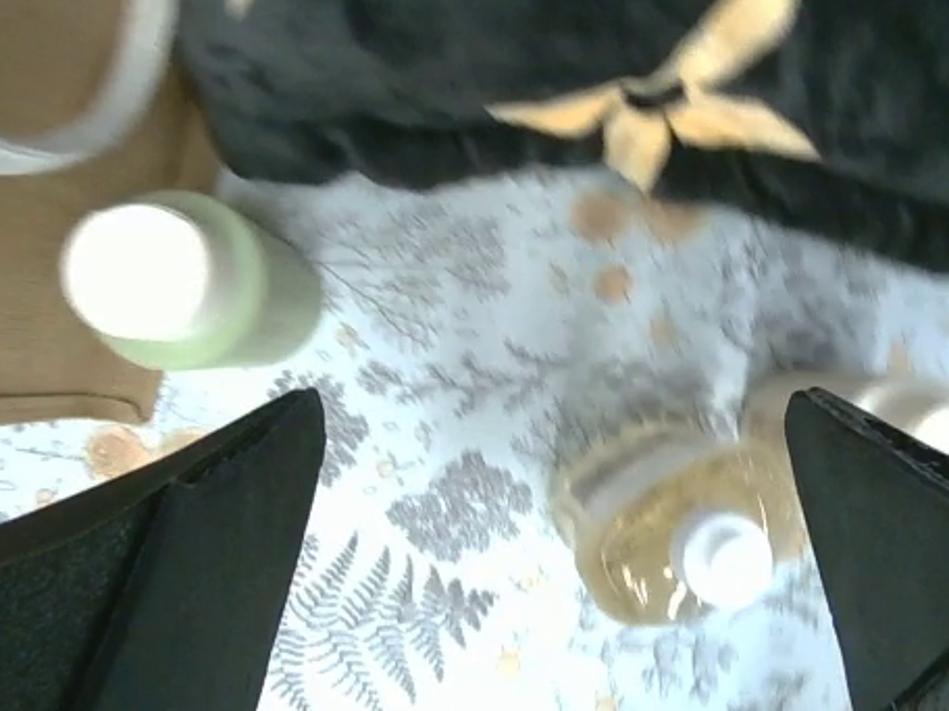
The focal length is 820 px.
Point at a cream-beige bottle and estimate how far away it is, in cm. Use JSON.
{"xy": [186, 285], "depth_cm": 27.4}
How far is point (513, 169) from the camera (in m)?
0.371
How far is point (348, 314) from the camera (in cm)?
43.2
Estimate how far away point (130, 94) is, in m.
0.319
